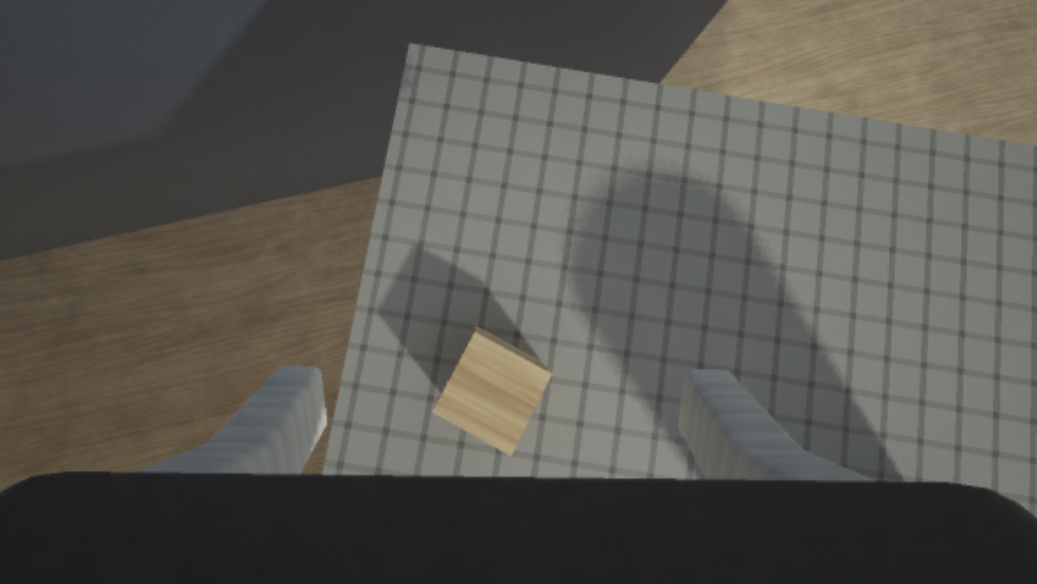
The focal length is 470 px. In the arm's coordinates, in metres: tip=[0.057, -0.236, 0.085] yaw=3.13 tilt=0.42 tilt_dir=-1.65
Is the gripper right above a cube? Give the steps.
Cube: pixel (493, 391)
Going straight down, the gripper lands at: (495, 357)
Error right in the picture ≈ -0.001 m
Error up in the picture ≈ -0.011 m
Picture right, in the arm's axes = (cos(yaw), sin(yaw)) = (cos(3.13), sin(3.13)) = (-1.000, 0.012)
Picture up, in the arm's axes = (-sin(yaw), cos(yaw)) = (-0.012, -1.000)
Move = error right · picture right + error up · picture up = -0.001 · (-1.000, 0.012) + (-0.011) · (-0.012, -1.000) = (0.001, 0.011) m
Target = tip + move = (0.057, -0.236) + (0.001, 0.011) = (0.058, -0.225) m
Distance to move = √(0.001² + 0.011²) = 0.011 m
Lined up (within 0.02 m)? 0.011 < 0.02, so yes
